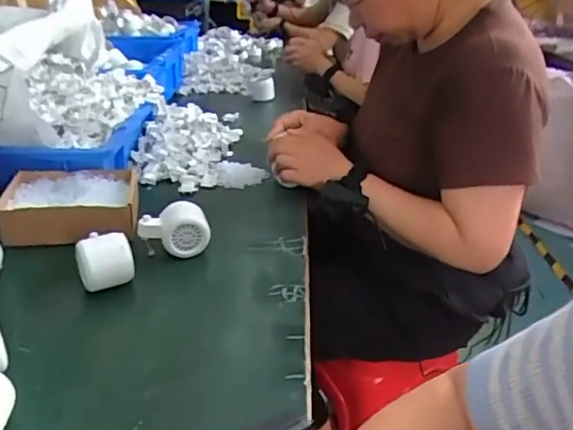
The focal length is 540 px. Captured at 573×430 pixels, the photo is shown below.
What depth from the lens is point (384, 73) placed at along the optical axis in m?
1.069

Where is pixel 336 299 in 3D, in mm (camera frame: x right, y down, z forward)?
(79, 132, 853)

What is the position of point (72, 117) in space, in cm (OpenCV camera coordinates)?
(-35.4, -16.1, 89.1)

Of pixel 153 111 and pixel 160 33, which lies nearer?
pixel 153 111

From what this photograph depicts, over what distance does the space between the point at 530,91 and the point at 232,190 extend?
472mm

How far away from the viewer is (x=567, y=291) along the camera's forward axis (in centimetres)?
245.4

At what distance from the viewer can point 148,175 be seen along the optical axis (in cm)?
93.7

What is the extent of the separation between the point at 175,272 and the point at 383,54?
68.7 centimetres

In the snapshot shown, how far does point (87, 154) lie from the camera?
2.638ft

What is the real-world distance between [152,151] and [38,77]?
231 mm

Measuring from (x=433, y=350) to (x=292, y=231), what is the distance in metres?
0.393

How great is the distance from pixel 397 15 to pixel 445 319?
1.672 feet

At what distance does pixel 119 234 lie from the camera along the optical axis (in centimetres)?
62.3

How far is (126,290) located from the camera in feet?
2.049

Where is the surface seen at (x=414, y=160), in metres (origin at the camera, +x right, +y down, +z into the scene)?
(0.203, -0.086, 0.873)

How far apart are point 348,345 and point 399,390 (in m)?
0.199

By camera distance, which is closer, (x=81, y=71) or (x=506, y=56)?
(x=506, y=56)

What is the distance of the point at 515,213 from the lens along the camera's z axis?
77.3cm

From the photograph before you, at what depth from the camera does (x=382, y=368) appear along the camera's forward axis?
3.308ft

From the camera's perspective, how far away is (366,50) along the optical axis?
1950 millimetres

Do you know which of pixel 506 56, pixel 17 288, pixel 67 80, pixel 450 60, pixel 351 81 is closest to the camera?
pixel 17 288

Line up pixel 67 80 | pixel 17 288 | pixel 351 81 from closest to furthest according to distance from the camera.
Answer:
pixel 17 288 → pixel 67 80 → pixel 351 81

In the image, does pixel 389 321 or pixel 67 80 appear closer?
pixel 389 321
